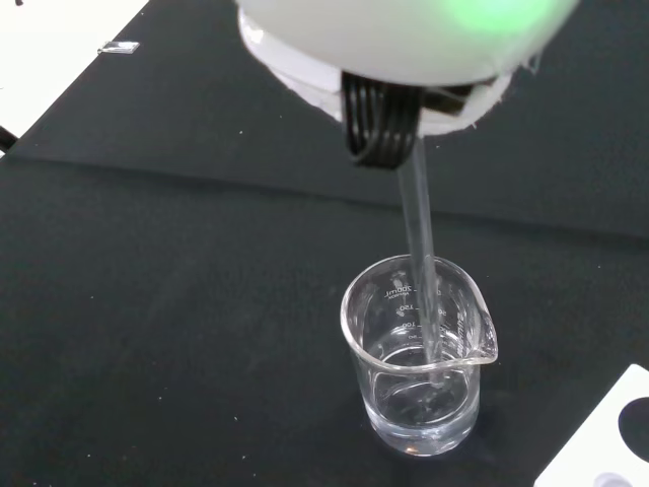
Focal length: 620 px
(1) What's the straight distance from the spot at 130,25 over to the rod at 421,264?
1. 562 millimetres 2. 316 millimetres
Solution: 1
(2) From the spot at 209,453, how far is the spot at 545,185?
1. 301 millimetres 2. 145 millimetres
Solution: 1
(3) Along the viewing direction, how far away is the rod at 421,264?
1. 152 millimetres 2. 316 millimetres 3. 658 millimetres 4. 73 millimetres
Solution: 2
(4) Who's farther from the camera here, the spot at 563,65 or the spot at 545,185?
1. the spot at 545,185 2. the spot at 563,65
Solution: 2
(5) Of the two, the spot at 130,25 and the spot at 581,265, which one is farther back?
1. the spot at 581,265 2. the spot at 130,25
Solution: 2
(6) How far off is the spot at 209,453 from whoever took this picture?
1. 3532 millimetres 2. 1660 millimetres 3. 367 millimetres 4. 781 millimetres
Solution: 3
(7) Can you tell me which is farther away, the spot at 546,133 or the spot at 629,236?
1. the spot at 546,133 2. the spot at 629,236
Solution: 1
(8) Give me the direct distance from the spot at 581,265 to the spot at 629,236.
1. 24 millimetres 2. 70 millimetres 3. 41 millimetres
Solution: 3
